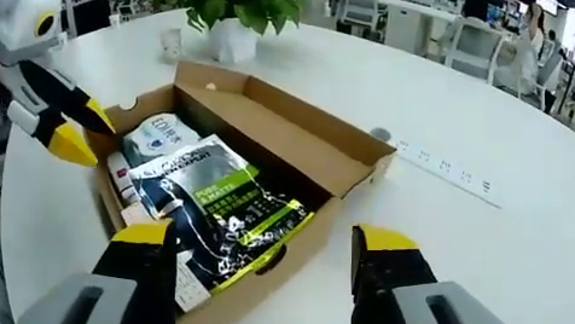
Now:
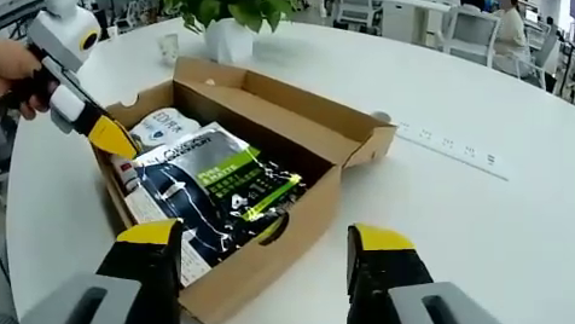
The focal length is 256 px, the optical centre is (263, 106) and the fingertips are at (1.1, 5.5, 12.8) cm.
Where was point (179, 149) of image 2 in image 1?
[177, 162]
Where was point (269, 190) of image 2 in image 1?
[267, 214]
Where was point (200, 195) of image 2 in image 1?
[197, 215]
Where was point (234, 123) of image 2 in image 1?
[234, 138]
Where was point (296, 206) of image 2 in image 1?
[293, 233]
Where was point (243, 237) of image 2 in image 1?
[239, 261]
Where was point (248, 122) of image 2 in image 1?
[248, 139]
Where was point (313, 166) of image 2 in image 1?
[312, 193]
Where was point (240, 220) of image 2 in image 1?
[237, 244]
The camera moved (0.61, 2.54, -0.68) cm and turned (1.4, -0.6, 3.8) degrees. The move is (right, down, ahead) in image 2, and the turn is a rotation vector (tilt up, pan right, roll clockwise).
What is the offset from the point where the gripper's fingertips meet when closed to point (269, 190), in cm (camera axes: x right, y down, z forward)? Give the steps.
In image 1: (267, 214)
Lens distortion: too large to triangulate
Estimated depth ≈ 21.1 cm
Right of the camera ≈ 0.5 cm
Down from the camera ≈ 7.2 cm
From the fingertips = (right, down, depth) - fingertips = (0.5, 7.2, 21.1) - (1.1, 5.5, 12.8) = (-0.6, 1.7, 8.3) cm
Is that point where the fingertips would close? no
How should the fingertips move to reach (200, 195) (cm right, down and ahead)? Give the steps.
In image 1: (197, 215)
Lens distortion: too large to triangulate
Estimated depth ≈ 20.3 cm
Right of the camera ≈ -5.4 cm
Down from the camera ≈ 7.6 cm
From the fingertips = (right, down, depth) - fingertips = (-5.4, 7.6, 20.3) - (1.1, 5.5, 12.8) = (-6.5, 2.1, 7.5) cm
Is that point where the fingertips would close? no
